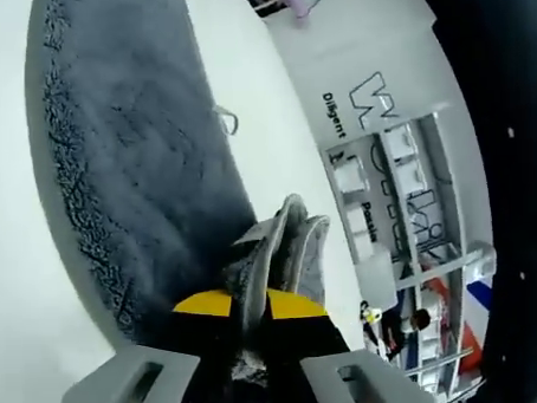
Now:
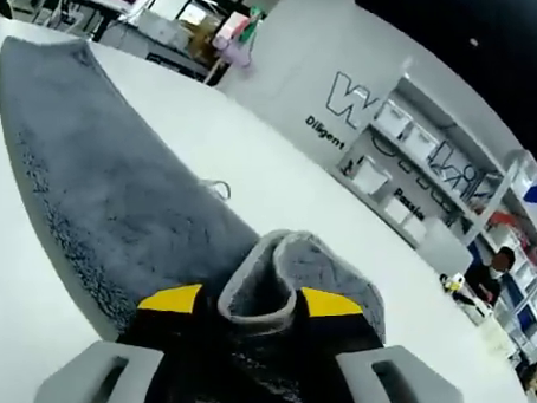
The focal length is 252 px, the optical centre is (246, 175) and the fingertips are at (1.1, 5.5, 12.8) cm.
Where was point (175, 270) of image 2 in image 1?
[157, 193]
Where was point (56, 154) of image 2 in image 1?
[87, 13]
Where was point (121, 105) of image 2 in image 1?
out of view
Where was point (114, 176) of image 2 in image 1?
[138, 66]
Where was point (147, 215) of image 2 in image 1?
[152, 120]
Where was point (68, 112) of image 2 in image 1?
out of view
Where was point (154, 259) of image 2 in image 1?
[140, 171]
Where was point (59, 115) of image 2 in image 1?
out of view
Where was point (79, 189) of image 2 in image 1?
[95, 61]
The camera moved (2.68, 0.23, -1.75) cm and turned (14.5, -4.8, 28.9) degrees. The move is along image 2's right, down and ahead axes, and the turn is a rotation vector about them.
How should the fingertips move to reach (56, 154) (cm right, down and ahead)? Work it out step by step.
Match in image 1: (87, 13)
Lens distortion: too large to triangulate
Estimated depth ≈ 13.8 cm
Right of the camera ≈ -13.3 cm
Down from the camera ≈ -1.5 cm
Offset = (right, down, depth) − fingertips = (-13.3, -1.5, 13.8) − (1.1, 5.5, 12.8) = (-14.4, -7.0, 1.0) cm
Would closing now pinch that exact spot? no
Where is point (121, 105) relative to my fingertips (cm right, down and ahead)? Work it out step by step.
Match in image 1: out of view, so can't triangulate
Estimated depth ≈ 27.6 cm
Right of the camera ≈ -15.5 cm
Down from the camera ≈ -8.8 cm
Offset = (right, down, depth) − fingertips = (-15.5, -8.8, 27.6) − (1.1, 5.5, 12.8) = (-16.6, -14.3, 14.8) cm
Would closing now pinch that exact spot? no
